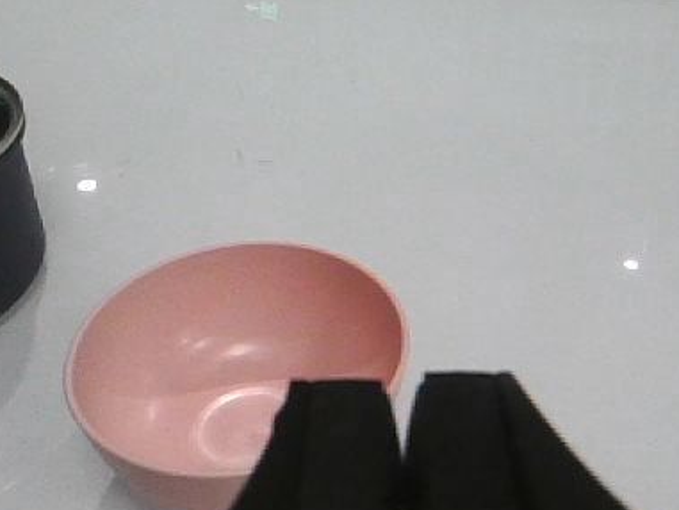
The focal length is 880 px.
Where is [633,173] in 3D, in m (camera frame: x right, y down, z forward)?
(0.188, -0.052, 0.551)

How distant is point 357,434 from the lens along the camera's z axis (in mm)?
96

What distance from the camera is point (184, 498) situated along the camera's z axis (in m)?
0.318

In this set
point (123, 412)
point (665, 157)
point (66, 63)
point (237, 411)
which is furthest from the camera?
point (66, 63)

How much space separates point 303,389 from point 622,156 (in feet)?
1.664

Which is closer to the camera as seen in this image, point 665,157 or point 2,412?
point 2,412

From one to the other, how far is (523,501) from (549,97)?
1.932 ft

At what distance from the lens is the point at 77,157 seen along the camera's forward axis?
59.6 cm

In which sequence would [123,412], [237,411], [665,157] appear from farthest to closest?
1. [665,157]
2. [237,411]
3. [123,412]

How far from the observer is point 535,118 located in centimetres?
61.4

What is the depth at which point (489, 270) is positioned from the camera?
480 mm

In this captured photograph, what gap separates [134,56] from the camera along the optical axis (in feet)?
2.389

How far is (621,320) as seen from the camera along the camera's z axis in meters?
0.443

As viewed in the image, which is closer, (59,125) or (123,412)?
(123,412)

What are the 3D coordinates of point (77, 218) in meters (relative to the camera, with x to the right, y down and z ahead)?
(-0.157, -0.022, 0.537)

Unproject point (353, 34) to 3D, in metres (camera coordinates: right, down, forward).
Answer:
(0.012, -0.190, 0.749)

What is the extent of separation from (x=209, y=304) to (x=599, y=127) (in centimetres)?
33.1

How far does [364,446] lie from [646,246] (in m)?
0.431

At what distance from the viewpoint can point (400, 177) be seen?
1.840ft

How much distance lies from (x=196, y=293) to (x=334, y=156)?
0.698ft

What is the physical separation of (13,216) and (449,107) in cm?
31.8

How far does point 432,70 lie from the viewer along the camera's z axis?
2.247 ft
